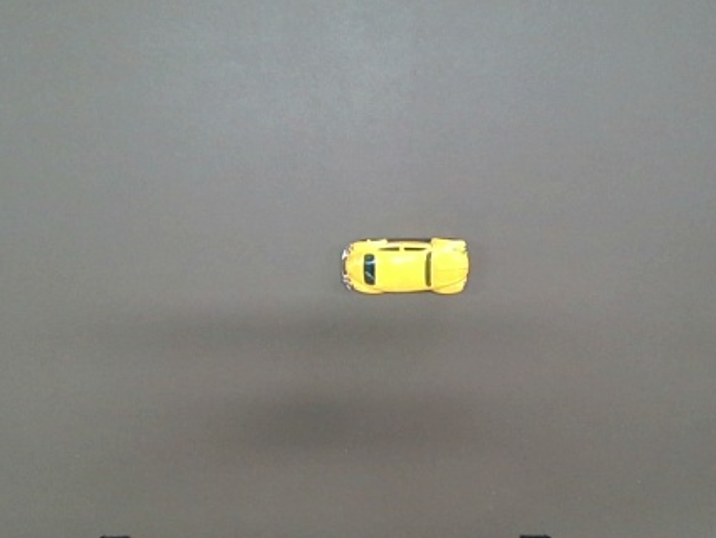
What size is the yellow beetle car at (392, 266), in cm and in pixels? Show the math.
Real span ≈ 10.8 cm
Endpoints: (342, 266), (469, 266)
Apparent span = 469 − 342 = 127 px
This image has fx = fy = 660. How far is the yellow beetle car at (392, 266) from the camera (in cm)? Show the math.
Distance from the camera = focal length × real span ÷ apparent span = 660 × 10.8 ÷ 127 = 56.1 cm
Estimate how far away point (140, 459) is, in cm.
60.7
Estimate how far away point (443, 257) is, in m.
0.556
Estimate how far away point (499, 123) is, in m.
0.557
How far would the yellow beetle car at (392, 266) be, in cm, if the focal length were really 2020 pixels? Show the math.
Distance from the camera = focal length × real span ÷ apparent span = 2020 × 10.8 ÷ 127 = 171.8 cm
